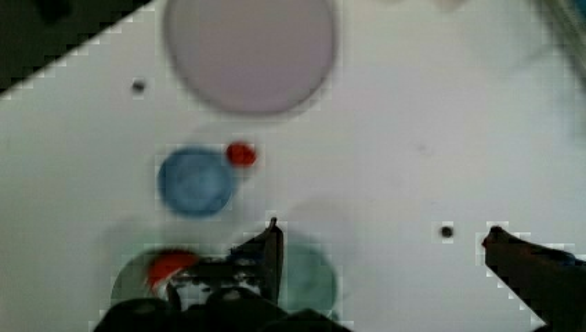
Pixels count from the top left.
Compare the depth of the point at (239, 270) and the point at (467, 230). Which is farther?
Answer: point at (467, 230)
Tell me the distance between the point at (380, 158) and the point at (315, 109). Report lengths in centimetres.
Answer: 11.8
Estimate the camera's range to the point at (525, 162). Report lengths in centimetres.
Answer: 62.4
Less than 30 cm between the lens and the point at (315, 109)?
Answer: Nope
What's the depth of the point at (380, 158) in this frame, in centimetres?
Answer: 62.3
